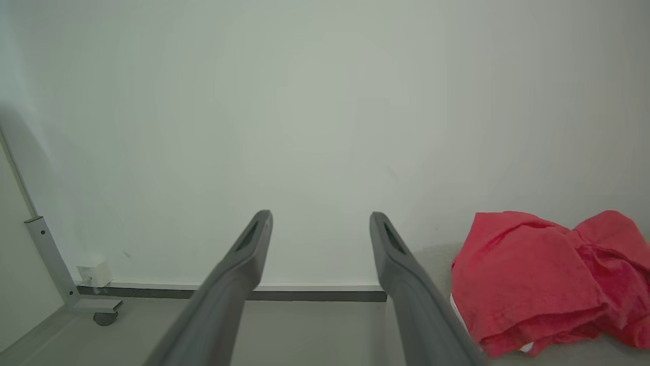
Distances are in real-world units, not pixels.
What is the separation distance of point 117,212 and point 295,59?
74.3 centimetres

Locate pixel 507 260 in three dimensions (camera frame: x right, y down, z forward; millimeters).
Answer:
(201, 63, 267)

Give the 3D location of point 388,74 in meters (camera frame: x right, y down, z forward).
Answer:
(0.154, -0.304, 0.583)

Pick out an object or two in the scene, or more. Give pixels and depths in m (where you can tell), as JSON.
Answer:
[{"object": "seat", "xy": [574, 355]}, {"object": "clothing", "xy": [528, 275], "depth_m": 0.240}]

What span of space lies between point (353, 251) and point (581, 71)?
705mm

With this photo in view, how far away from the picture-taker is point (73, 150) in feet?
2.42

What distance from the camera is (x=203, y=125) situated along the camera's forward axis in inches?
26.51

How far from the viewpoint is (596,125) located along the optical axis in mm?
560

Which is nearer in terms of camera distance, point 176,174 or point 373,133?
point 373,133

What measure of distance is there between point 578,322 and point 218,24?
2.674ft

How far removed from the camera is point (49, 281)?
0.72 metres

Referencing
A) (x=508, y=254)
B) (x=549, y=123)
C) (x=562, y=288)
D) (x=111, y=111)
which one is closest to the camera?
(x=562, y=288)

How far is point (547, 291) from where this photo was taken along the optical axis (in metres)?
0.22

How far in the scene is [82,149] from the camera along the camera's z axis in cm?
73.4

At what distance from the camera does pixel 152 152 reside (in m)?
0.71

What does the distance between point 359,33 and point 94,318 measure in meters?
1.15

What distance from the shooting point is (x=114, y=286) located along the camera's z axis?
0.88 metres

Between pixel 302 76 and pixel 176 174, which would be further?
pixel 176 174
